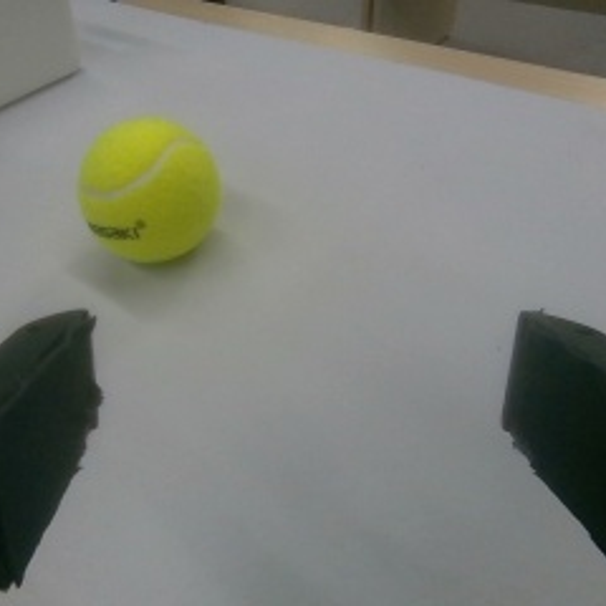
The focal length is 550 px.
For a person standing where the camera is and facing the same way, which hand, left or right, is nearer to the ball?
left
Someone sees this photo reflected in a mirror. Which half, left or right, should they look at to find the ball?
right
